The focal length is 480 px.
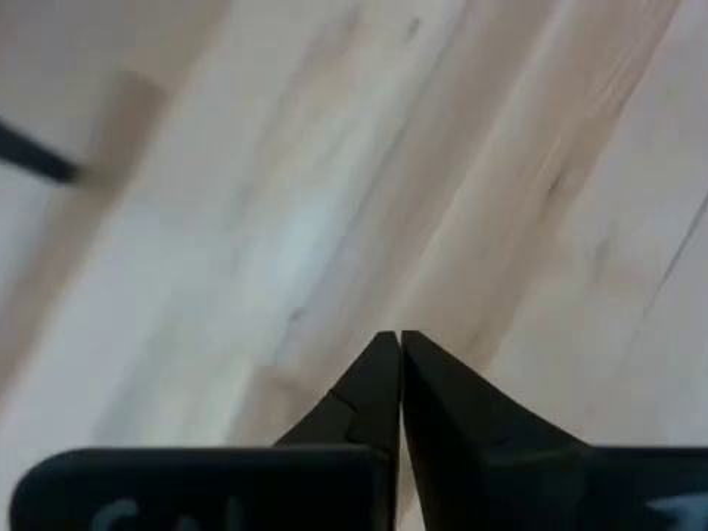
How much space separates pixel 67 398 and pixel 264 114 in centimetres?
15.2

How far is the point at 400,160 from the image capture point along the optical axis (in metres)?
0.203

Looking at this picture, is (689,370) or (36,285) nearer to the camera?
(689,370)

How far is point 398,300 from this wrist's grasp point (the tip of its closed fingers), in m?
0.088

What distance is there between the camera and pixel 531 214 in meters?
0.195

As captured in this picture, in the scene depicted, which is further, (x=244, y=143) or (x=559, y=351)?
(x=244, y=143)

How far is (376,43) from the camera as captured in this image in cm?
20.9

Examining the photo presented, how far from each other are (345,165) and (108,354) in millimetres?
132

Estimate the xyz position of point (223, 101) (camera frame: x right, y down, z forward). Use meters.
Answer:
(-0.058, -0.073, 0.213)

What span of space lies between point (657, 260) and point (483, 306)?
0.232 ft

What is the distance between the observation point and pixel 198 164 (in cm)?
21.1

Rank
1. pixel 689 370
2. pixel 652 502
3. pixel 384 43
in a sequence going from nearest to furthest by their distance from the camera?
pixel 652 502 → pixel 689 370 → pixel 384 43

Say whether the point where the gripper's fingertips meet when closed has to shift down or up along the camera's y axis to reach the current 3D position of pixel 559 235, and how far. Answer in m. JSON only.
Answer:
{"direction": "up", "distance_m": 0.033}

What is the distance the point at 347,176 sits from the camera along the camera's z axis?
204 mm

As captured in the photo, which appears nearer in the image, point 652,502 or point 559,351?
point 652,502

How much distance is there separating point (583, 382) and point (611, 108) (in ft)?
0.369

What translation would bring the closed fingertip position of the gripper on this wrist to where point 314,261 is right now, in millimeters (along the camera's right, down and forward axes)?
(-26, -22, 92)

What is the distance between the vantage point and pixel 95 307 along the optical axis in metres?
0.209

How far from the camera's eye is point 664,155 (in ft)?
0.631

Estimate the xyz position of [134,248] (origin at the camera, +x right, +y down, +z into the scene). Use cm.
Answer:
(-9.7, -0.7, 21.0)

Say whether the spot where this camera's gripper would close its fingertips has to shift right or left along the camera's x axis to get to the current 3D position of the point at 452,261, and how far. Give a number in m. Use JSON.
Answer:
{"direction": "right", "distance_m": 0.030}

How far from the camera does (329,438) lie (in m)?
0.060

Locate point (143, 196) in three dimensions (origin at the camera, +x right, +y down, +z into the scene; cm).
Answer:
(-9.4, -3.1, 21.2)

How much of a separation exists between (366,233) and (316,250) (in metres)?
0.022

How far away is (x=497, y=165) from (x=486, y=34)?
0.190 feet

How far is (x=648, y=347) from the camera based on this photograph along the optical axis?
18.6 cm

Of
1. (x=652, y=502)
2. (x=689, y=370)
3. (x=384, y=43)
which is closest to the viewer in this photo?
(x=652, y=502)
